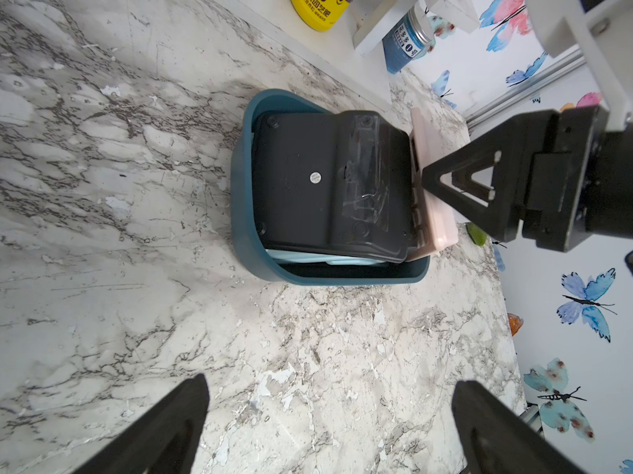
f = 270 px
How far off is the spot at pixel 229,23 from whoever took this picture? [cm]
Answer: About 30.5 cm
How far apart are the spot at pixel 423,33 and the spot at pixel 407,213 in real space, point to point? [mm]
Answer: About 397 mm
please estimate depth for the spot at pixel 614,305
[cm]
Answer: About 52.7 cm
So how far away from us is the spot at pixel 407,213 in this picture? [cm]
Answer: About 22.5 cm
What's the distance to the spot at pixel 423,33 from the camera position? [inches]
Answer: About 17.8 in
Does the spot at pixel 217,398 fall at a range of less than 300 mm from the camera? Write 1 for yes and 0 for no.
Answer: 1
